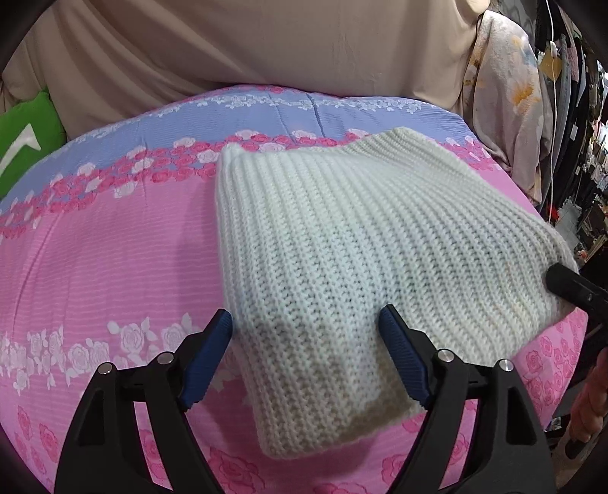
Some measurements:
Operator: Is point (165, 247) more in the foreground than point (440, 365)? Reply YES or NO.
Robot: NO.
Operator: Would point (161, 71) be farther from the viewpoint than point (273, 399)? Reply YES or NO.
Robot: YES.
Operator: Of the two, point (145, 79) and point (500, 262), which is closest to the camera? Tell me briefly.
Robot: I'd say point (500, 262).
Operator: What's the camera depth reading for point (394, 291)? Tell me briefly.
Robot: 11.3 cm.
